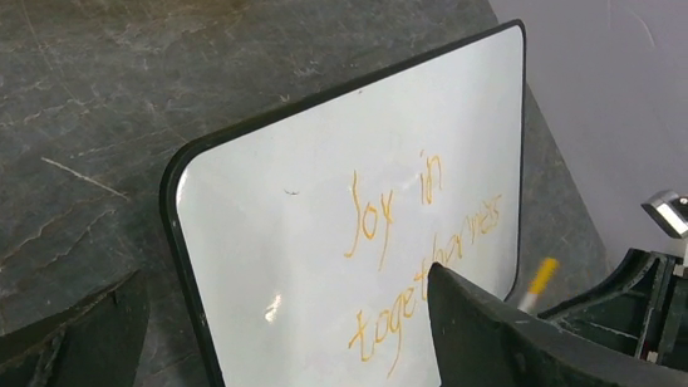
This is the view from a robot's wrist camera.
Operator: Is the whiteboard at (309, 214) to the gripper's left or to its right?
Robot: Right.
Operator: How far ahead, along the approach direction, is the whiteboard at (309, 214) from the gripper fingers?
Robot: ~3.6 in.
